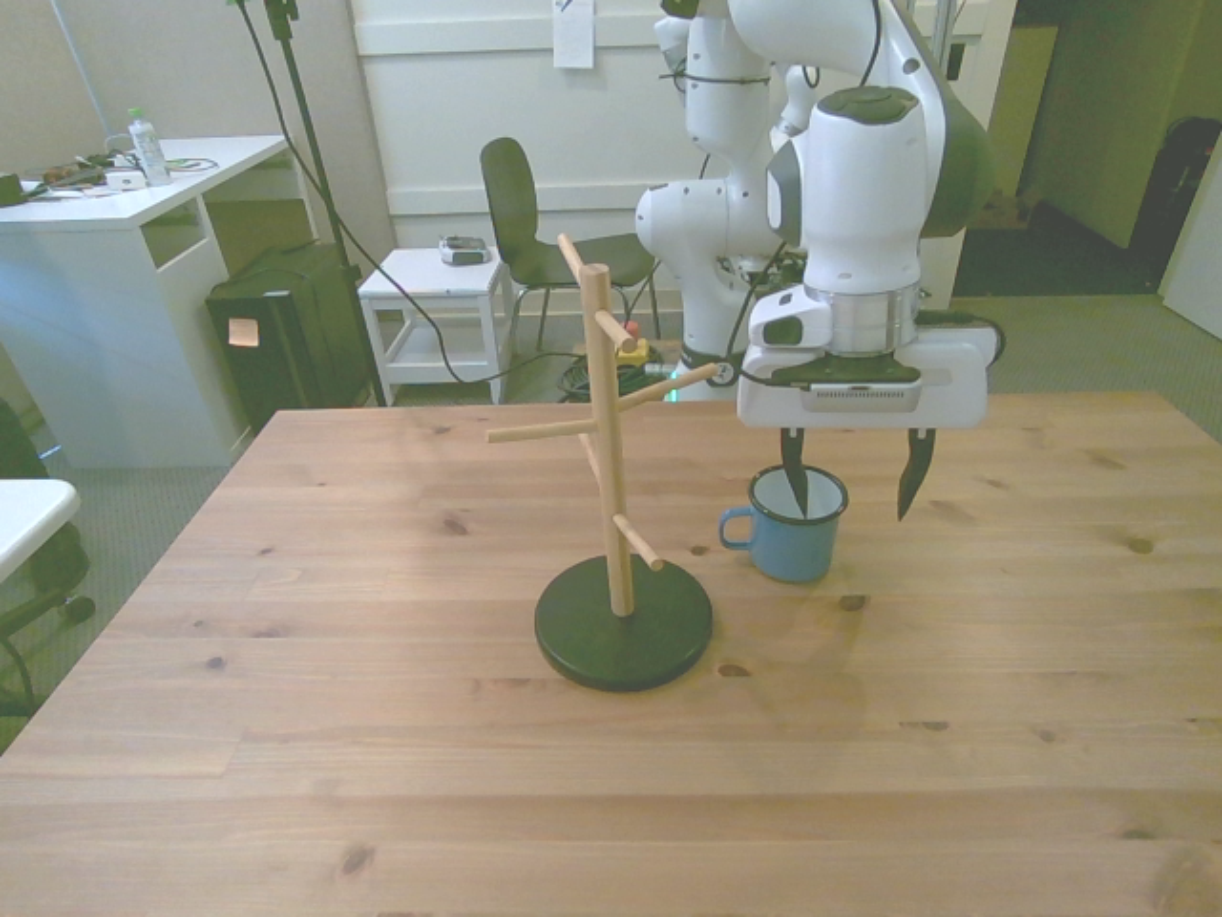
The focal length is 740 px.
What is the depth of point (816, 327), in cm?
56.8
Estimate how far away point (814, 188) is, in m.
0.53
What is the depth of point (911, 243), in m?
0.53
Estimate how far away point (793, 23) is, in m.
0.67
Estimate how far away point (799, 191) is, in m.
0.57
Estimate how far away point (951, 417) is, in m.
0.60
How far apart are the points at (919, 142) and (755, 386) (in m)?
0.22
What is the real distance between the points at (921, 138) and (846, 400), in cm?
20.2
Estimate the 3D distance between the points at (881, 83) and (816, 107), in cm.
19.2
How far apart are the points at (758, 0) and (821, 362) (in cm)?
34.6
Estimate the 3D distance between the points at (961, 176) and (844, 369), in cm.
17.1
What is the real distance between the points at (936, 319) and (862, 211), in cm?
11.8
